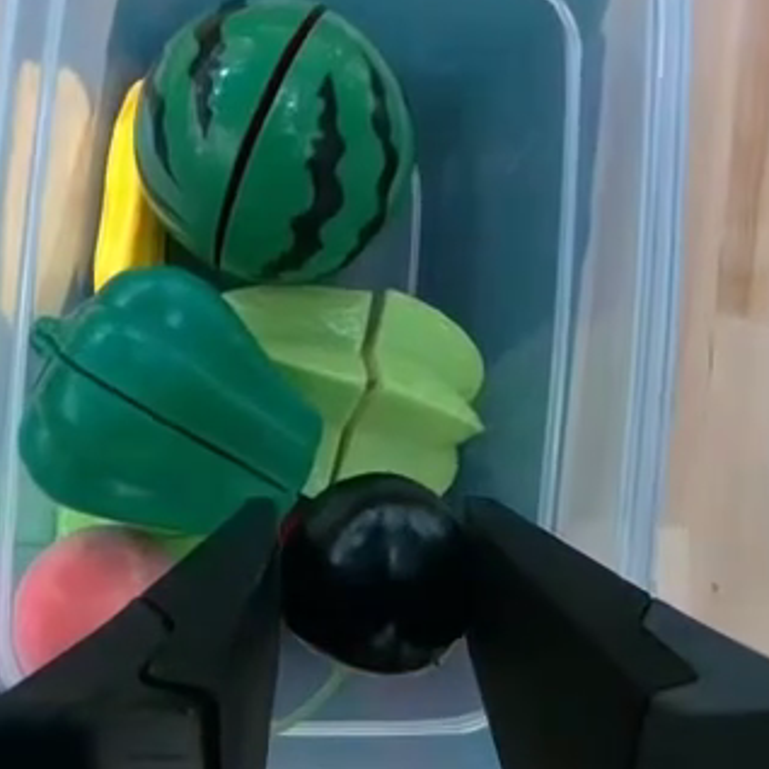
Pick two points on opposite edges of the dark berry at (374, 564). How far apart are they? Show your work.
Real size ≈ 2.5 cm
Edges: (374, 475), (374, 673)
Size in pixels = 673 - 475 = 198 px
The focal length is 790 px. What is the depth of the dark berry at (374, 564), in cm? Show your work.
Distance = focal length * real size / size in pixels = 790 * 2.5 / 198 = 10.0 cm
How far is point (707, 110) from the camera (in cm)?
25.1
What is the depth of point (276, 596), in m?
0.091
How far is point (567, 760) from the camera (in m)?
0.072
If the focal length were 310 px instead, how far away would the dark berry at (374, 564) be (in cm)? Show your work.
Distance = focal length * real size / size in pixels = 310 * 2.5 / 198 = 3.9 cm
